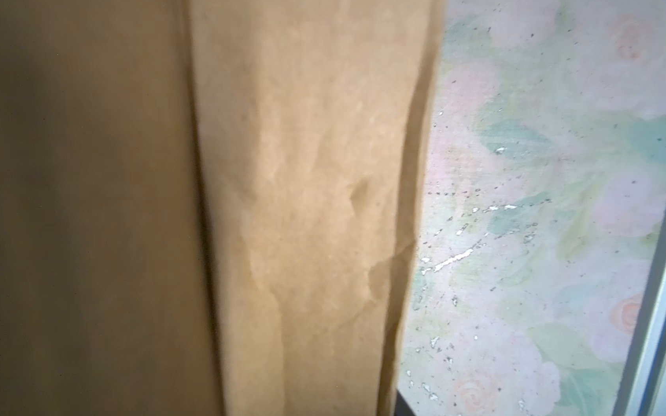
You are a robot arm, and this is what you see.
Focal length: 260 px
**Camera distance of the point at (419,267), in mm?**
223 mm.

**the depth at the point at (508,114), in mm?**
212 mm.

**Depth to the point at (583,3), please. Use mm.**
205 mm.

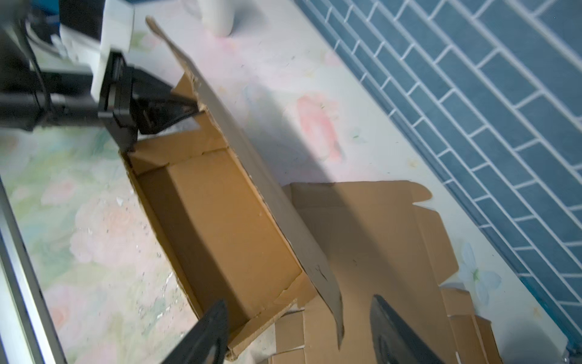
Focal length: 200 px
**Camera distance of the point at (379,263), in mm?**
382 mm.

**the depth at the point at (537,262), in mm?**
417 mm.

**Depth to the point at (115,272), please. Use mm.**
305 mm.

